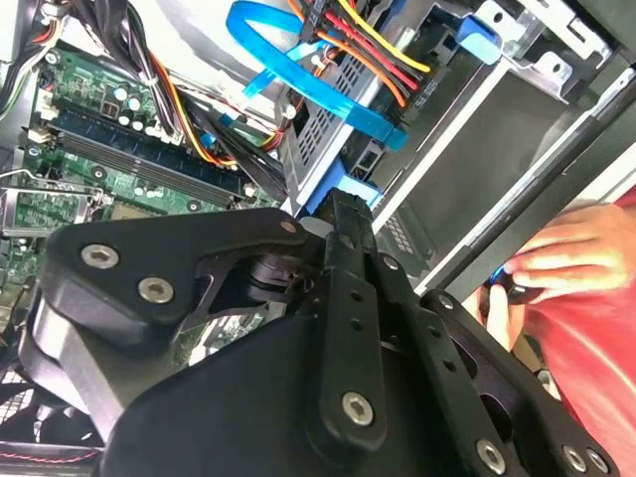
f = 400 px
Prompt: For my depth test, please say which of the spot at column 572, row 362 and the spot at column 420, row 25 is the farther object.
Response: the spot at column 572, row 362

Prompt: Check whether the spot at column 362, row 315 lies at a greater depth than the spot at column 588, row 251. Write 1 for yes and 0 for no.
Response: 0

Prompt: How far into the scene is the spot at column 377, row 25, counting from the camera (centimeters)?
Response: 18.8 cm

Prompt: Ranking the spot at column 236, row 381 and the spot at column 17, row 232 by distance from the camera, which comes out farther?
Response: the spot at column 17, row 232

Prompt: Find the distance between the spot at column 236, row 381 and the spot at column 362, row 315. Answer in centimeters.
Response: 3.1 cm

